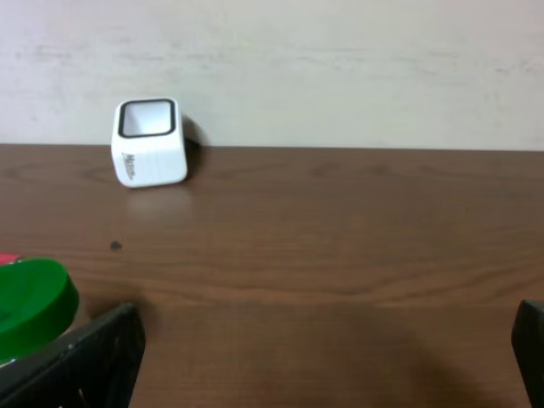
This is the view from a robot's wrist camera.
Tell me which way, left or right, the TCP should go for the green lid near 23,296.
left
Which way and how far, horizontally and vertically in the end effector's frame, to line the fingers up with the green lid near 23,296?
left by 17.4 centimetres / down by 6.5 centimetres
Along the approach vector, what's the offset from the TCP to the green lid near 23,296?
9.6 centimetres
